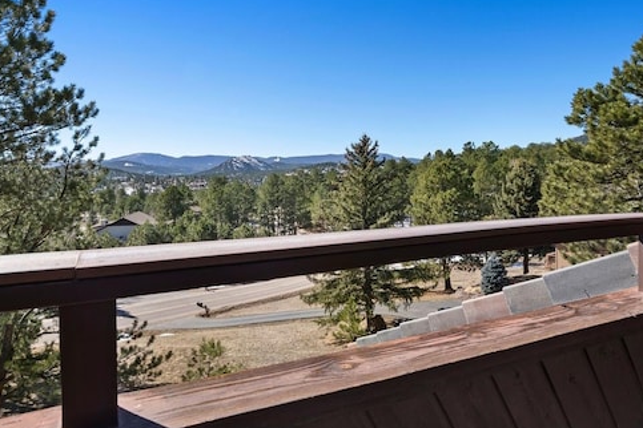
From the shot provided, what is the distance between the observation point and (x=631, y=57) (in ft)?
30.0

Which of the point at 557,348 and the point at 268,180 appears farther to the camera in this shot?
the point at 268,180

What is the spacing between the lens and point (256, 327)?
51.4ft

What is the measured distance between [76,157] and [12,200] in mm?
1038

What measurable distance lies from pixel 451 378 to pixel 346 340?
480 inches

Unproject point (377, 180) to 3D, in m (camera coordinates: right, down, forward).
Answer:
(1.81, -1.12, 14.35)

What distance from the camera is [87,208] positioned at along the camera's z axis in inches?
258

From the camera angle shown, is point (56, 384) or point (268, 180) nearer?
point (56, 384)

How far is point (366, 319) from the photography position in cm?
1371

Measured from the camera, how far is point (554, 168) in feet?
34.8

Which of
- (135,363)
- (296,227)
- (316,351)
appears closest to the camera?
(135,363)

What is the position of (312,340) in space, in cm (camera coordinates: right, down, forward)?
(-29, 381, 1353)

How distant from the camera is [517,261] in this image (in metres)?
21.3

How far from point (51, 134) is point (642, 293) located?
680cm

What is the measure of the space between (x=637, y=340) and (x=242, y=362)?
10815 mm

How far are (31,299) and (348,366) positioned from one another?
54cm

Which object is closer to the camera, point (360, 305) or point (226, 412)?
point (226, 412)

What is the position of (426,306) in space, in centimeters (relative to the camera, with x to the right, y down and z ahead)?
(386, 339, 1661)

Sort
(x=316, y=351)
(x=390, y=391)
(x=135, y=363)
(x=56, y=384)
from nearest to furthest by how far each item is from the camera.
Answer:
(x=390, y=391) → (x=56, y=384) → (x=135, y=363) → (x=316, y=351)

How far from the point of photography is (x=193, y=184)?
61224 mm

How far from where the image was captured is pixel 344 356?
89cm

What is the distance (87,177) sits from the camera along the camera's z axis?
6522 millimetres

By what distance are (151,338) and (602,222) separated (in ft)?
22.9
